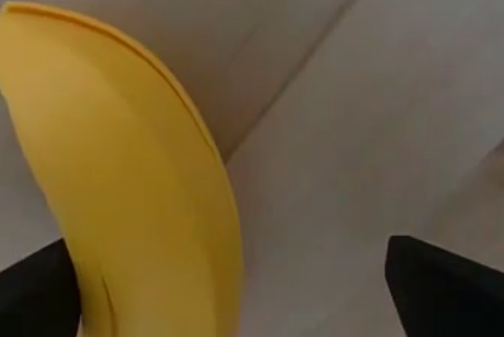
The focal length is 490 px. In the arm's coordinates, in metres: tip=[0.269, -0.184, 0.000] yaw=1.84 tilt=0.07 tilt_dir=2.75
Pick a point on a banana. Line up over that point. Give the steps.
Banana: pixel (119, 150)
Going straight down, the gripper lands at: (240, 264)
Error right in the image ≈ -0.024 m
Error up in the image ≈ 0.030 m
Image right, in the arm's axes = (cos(yaw), sin(yaw)) = (cos(1.84), sin(1.84)) = (-0.266, 0.964)
Image up, in the arm's axes = (-sin(yaw), cos(yaw)) = (-0.964, -0.266)
Move = error right × image right + error up × image up = -0.024 × (-0.266, 0.964) + 0.030 × (-0.964, -0.266) = (-0.023, -0.031) m
Goal = tip + move = (0.269, -0.184) + (-0.023, -0.031) = (0.246, -0.215) m
Distance to move = √((-0.023)² + (-0.031)²) = 0.039 m
Lined up already (within 0.02 m)? 0.039 ≥ 0.02, so no
